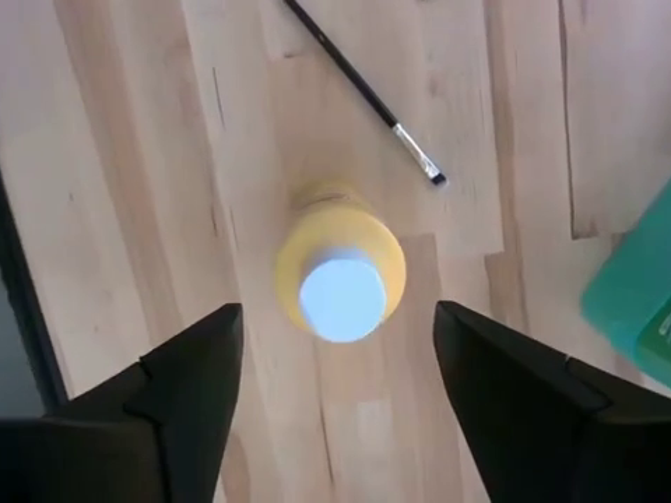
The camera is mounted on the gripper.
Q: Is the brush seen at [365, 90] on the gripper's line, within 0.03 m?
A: no
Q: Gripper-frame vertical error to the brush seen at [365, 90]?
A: up 0.049 m
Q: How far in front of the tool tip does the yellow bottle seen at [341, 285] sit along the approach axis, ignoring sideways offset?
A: 0.027 m
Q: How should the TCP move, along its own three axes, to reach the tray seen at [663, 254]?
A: right 0.189 m, then down 0.037 m, then forward 0.139 m
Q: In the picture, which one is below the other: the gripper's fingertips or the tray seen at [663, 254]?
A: the gripper's fingertips
